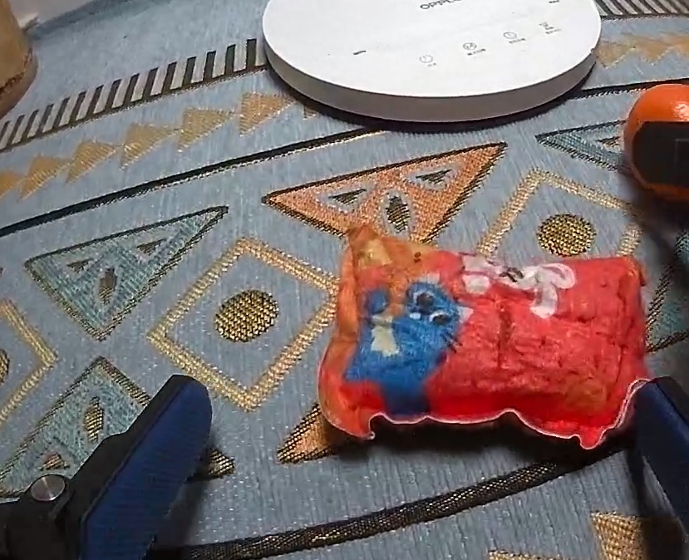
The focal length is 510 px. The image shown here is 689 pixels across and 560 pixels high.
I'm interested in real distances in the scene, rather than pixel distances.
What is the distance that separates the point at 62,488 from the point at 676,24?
319mm

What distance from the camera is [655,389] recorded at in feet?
0.315

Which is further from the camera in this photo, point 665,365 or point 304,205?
point 304,205

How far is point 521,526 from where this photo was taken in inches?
4.20

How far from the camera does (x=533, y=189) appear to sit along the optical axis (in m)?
0.160

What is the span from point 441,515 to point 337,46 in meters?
0.172

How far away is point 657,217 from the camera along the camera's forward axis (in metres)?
0.147

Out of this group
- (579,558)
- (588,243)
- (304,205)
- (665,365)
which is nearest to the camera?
(579,558)

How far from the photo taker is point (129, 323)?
152 mm

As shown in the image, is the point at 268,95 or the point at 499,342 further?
the point at 268,95

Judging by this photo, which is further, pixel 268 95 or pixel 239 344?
pixel 268 95

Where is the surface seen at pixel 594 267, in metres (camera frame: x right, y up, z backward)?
(0.062, 0.002, -0.116)

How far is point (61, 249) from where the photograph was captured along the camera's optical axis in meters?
0.174

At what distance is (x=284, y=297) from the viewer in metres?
0.150

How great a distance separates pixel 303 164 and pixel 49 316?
0.351 ft

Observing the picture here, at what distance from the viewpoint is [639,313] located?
113 millimetres

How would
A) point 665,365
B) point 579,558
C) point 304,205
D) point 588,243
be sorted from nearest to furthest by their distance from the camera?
point 579,558 < point 665,365 < point 588,243 < point 304,205

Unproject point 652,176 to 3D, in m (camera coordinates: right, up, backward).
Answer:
(0.090, 0.030, -0.129)

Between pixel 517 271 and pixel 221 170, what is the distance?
0.116 metres

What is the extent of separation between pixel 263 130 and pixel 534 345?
0.134 metres

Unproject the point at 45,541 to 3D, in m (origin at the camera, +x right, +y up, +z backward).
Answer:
(-0.048, -0.041, -0.062)

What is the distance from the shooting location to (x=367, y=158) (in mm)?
177

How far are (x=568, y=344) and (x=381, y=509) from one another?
0.059 meters
